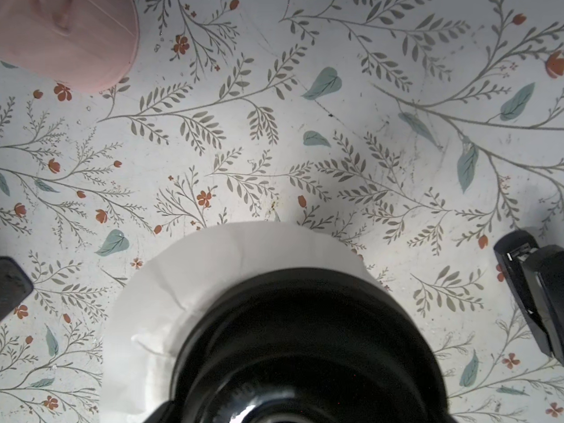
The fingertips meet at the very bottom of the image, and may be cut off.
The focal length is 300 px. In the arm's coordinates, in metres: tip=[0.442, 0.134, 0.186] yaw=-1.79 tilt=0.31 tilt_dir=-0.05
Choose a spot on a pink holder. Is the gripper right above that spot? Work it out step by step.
Pink holder: at (41, 31)
Spot straight below the gripper: (305, 420)
Error right in the picture ≈ -0.159 m
Error up in the picture ≈ 0.152 m
Picture right, in the arm's axes = (cos(yaw), sin(yaw)) = (cos(-1.79), sin(-1.79)) = (-0.217, -0.976)
Picture up, in the arm's axes = (-sin(yaw), cos(yaw)) = (0.976, -0.217)
Move = error right * picture right + error up * picture up = -0.159 * (-0.217, -0.976) + 0.152 * (0.976, -0.217) = (0.183, 0.122) m
Target = tip + move = (0.442, 0.134) + (0.183, 0.122) = (0.625, 0.256) m
Length of the move = sqrt(0.183^2 + 0.122^2) = 0.220 m
Lined up (within 0.02 m)? 0.220 >= 0.02, so no
